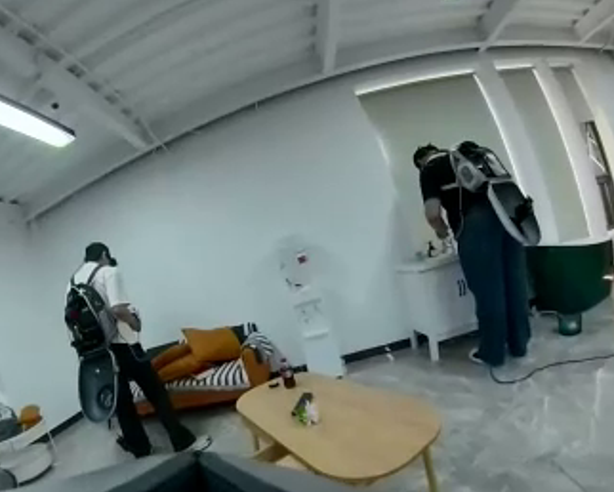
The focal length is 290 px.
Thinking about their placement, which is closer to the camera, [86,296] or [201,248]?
[86,296]

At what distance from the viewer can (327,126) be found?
2968 mm

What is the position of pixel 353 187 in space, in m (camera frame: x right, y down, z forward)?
(0.450, -0.553, 2.924)

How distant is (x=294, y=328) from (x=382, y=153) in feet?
6.257

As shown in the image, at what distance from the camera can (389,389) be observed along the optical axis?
204.3cm

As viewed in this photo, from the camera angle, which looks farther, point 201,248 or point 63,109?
point 201,248

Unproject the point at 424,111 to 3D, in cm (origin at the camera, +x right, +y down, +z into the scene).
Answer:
(127.7, -142.0, 315.2)

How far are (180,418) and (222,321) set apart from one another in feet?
3.474

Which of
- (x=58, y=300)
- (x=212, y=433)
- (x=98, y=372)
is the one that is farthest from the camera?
(x=58, y=300)

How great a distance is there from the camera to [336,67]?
9.350ft

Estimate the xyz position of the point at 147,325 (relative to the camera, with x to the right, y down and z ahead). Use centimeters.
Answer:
(-168.8, 82.0, 268.7)

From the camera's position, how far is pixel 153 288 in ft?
8.936

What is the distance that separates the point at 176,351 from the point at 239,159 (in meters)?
1.996

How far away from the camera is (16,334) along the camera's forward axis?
6.340 ft

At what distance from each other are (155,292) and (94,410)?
1631mm

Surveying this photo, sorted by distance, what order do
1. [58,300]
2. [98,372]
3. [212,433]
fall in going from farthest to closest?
[58,300], [212,433], [98,372]

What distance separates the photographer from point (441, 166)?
2.075 metres

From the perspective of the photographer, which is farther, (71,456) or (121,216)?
(121,216)

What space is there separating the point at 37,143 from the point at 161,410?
8.838 ft

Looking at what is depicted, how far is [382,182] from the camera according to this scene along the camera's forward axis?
2.949 m

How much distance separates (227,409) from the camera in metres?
2.183

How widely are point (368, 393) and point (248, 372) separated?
1189 millimetres

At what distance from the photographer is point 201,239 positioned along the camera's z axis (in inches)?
110.35
